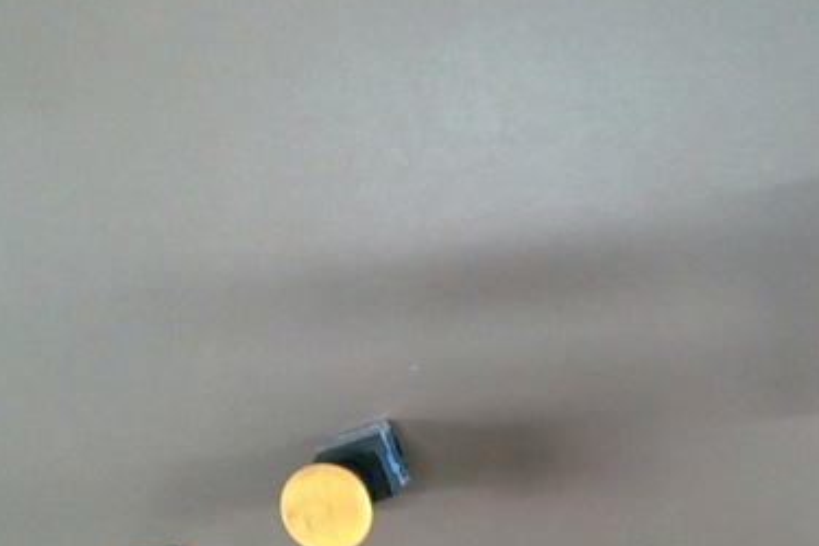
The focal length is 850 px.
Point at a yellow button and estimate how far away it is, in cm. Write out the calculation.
Position in the image: (326, 501)
Endpoints: (280, 508), (372, 508)
Span in the image = 372 − 280 = 92 px
Actual span ≈ 3.8 cm
Distance = focal length × actual span ÷ span in the image = 850 × 3.8 ÷ 92 = 35.1 cm
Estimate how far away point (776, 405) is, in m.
0.414
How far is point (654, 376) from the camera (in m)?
0.413
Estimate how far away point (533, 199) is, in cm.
40.0
